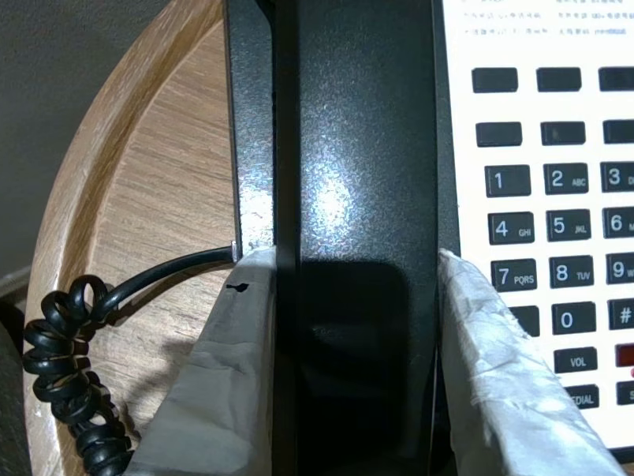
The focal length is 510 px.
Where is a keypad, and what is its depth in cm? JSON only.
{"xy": [511, 226], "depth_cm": 16.9}
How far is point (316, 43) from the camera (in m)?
0.092
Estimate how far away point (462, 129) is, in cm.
16.8
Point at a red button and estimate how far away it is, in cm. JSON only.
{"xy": [633, 354], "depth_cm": 17.5}
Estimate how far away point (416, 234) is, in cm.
9.3
